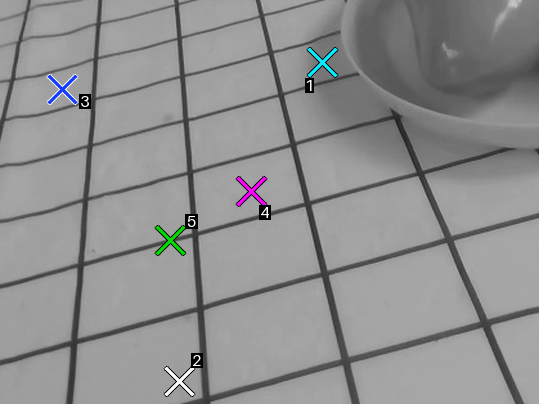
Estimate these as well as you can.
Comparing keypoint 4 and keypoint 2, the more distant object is keypoint 4.
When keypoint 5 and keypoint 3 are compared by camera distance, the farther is keypoint 3.
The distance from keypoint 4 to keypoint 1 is 0.093 m.
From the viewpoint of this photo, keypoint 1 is 0.392 m away.
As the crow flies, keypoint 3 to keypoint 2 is 0.217 m.
